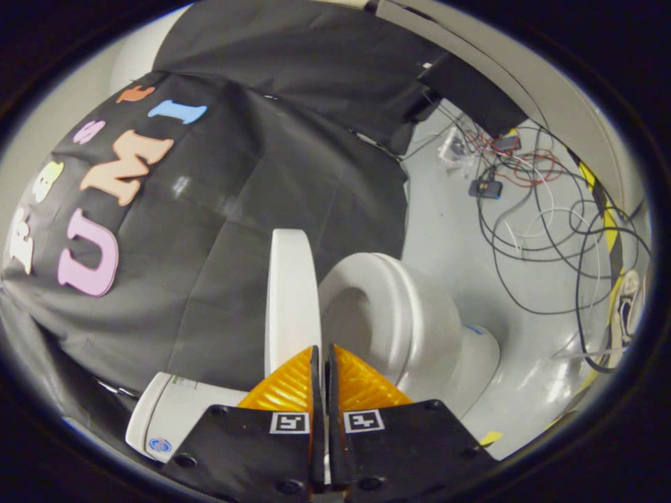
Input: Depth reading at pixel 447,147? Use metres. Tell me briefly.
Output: I'd estimate 0.691 m.
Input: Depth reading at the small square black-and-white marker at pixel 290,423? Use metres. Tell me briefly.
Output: I'd estimate 0.056 m.
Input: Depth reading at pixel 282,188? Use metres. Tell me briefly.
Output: I'd estimate 0.755 m.
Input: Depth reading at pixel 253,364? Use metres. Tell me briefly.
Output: I'd estimate 0.585 m.
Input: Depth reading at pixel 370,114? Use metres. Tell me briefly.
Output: I'd estimate 0.993 m.
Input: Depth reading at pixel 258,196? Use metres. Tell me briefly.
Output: I'd estimate 0.712 m.
